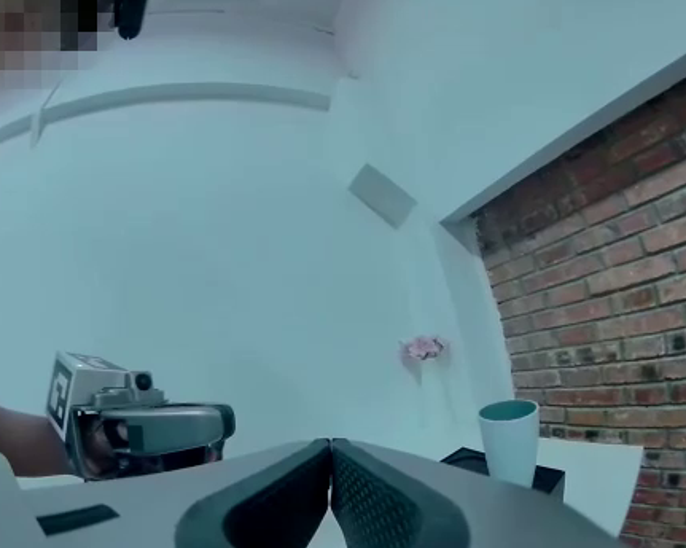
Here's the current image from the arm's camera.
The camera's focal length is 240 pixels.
pixel 261,290 camera depth:
0.610 m
front-most of pixel 470,459, pixel 241,421:
pixel 470,459
farther one between pixel 284,262 and pixel 198,384:
pixel 284,262
range to pixel 202,297:
0.543 m
pixel 524,344 z distance from camera:
0.619 m
pixel 202,297 to pixel 198,384 dist:
0.213 m
Euclidean pixel 241,421–pixel 261,290:
0.331 m
